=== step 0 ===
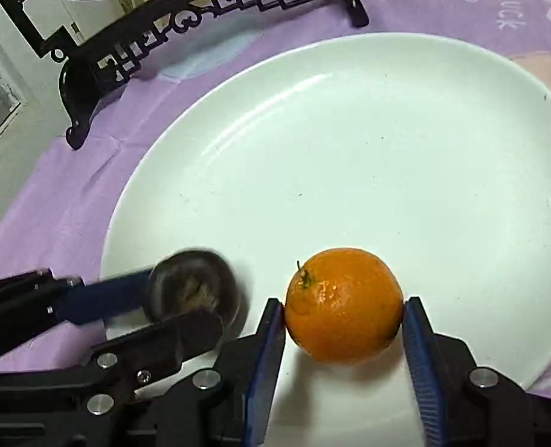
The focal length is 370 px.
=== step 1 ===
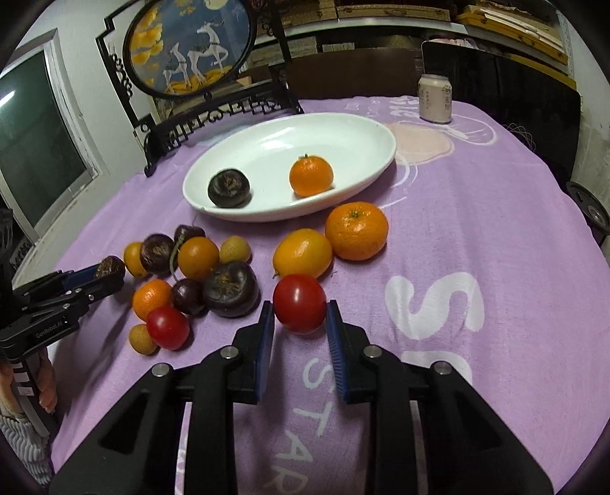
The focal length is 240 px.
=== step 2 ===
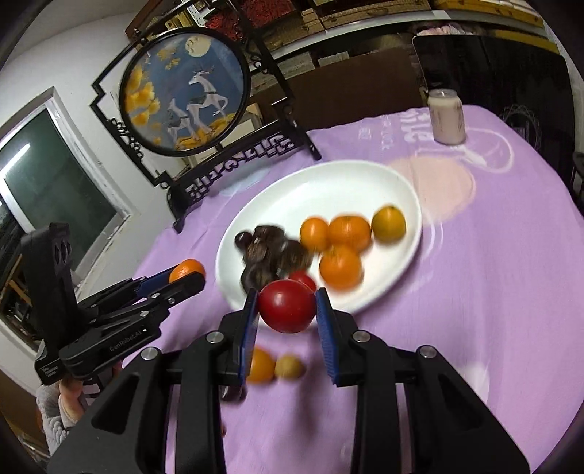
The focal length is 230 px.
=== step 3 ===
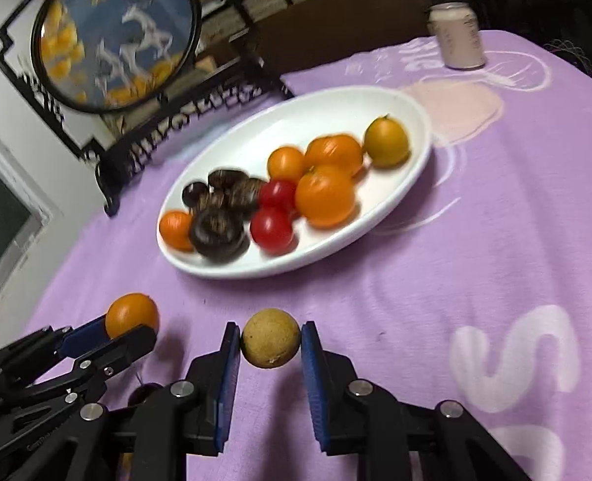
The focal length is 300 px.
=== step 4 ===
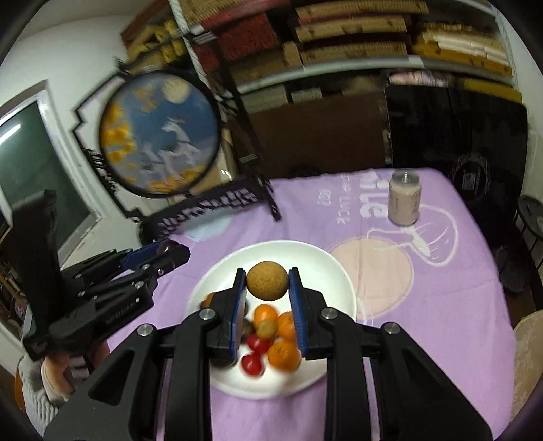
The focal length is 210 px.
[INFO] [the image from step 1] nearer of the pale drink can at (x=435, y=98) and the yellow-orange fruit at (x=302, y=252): yellow-orange fruit
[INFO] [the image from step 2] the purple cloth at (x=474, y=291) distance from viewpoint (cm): 14.3
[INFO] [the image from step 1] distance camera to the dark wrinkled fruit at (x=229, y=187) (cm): 22.1
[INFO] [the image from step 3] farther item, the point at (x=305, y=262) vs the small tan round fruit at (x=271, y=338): point at (x=305, y=262)
